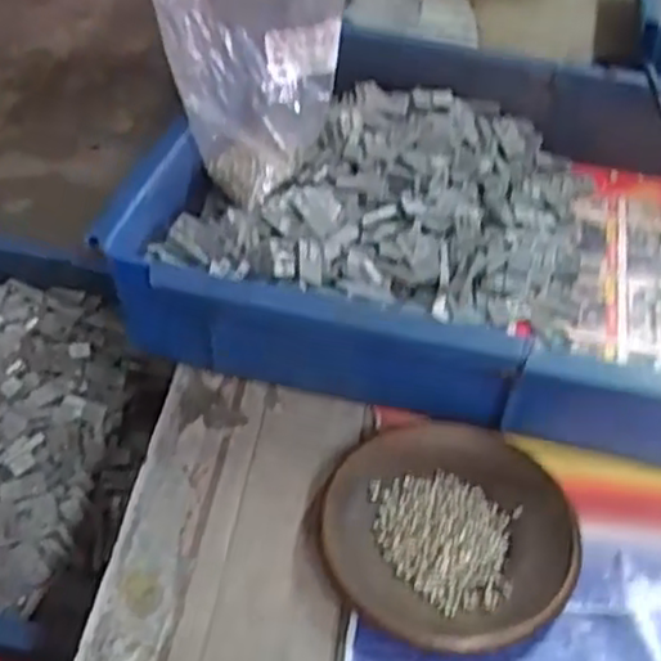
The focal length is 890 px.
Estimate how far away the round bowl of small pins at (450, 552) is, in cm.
40.1
